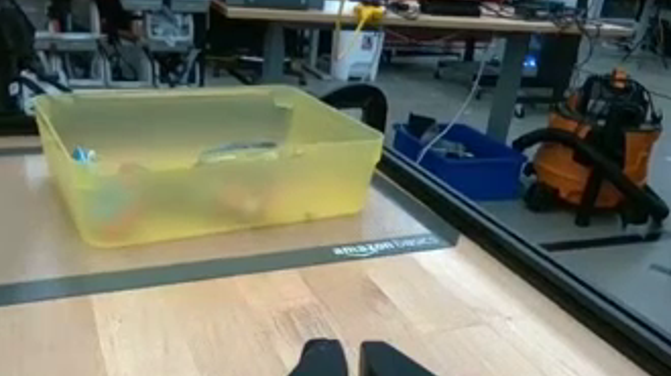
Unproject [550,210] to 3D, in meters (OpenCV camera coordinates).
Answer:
(0.920, 0.103, 2.922)

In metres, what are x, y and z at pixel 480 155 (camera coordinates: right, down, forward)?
(0.645, -0.139, 3.043)

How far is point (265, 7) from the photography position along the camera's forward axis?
2477mm

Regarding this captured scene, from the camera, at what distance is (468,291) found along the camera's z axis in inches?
18.38

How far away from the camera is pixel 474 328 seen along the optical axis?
1.385 feet

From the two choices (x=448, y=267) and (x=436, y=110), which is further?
(x=436, y=110)

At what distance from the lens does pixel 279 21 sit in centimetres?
251.0

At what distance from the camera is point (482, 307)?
17.63 inches

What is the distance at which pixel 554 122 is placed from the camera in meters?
2.84

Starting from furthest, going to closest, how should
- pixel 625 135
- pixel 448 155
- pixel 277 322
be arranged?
1. pixel 448 155
2. pixel 625 135
3. pixel 277 322

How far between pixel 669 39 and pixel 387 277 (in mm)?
5656

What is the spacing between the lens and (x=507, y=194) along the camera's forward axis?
2.95 metres

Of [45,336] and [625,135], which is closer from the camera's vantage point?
[45,336]

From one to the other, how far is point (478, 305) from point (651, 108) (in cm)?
262.3

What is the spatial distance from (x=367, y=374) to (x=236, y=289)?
1.146 ft

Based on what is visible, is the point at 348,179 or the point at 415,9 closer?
the point at 348,179

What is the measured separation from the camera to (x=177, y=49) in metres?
2.35

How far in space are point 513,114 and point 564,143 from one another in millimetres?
663

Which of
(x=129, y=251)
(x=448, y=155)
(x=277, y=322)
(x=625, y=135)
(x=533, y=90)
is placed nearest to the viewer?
(x=277, y=322)

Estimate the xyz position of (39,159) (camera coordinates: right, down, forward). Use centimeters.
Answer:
(-28.0, -2.7, 60.8)

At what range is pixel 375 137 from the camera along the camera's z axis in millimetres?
553

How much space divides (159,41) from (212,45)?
1.277 ft

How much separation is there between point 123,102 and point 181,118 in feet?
0.20
